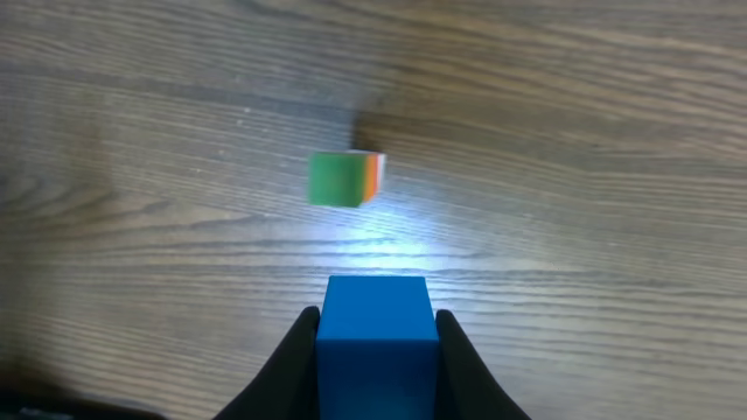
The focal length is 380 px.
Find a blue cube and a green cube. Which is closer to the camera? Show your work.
Blue cube: at (376, 338), depth ≈ 7.9 cm
Green cube: at (341, 180), depth ≈ 18.5 cm
Comparison: 7.9 < 18.5
Closer: blue cube
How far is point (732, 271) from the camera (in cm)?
27.4
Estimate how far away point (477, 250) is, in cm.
28.9
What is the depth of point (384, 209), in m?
0.29
